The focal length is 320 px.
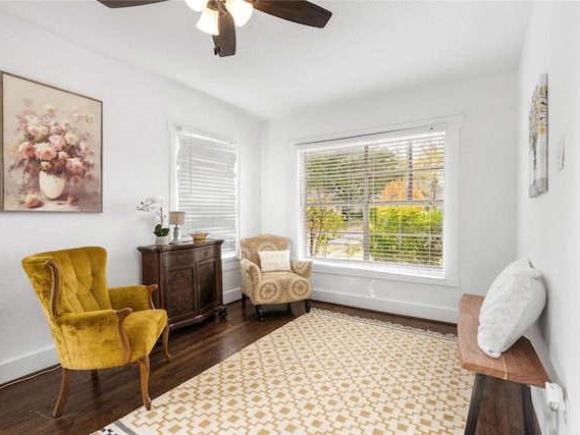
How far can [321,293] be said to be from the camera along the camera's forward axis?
4569 millimetres

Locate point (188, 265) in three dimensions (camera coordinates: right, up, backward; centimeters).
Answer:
(-111, -52, -348)

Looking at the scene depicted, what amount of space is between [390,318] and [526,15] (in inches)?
125

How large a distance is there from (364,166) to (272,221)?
1664 mm

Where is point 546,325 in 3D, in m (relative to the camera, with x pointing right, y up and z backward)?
(1.36, -0.57, -1.68)

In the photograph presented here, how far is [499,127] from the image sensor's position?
3389mm

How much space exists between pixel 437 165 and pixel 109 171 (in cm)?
360

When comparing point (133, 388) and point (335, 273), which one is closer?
point (133, 388)

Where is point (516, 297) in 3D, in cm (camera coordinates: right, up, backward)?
(112, -40, -157)

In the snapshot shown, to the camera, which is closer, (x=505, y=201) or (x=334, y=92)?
(x=505, y=201)

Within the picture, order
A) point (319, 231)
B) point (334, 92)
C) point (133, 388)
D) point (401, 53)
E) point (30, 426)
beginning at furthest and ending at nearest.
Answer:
point (319, 231) > point (334, 92) > point (401, 53) > point (133, 388) > point (30, 426)

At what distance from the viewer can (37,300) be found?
262 cm

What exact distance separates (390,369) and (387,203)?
214 centimetres

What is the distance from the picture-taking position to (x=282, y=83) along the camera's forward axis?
12.1ft

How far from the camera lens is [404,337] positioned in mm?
3226

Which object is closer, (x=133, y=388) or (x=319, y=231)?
(x=133, y=388)

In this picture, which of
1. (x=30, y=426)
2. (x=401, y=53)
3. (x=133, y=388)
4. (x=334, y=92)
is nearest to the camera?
(x=30, y=426)

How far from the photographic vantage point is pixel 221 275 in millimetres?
3982

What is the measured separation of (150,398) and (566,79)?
2940mm

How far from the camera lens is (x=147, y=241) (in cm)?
346

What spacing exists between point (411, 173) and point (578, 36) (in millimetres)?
2800

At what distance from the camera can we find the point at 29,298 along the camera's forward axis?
8.46 feet

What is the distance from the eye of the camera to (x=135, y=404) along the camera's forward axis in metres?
2.12
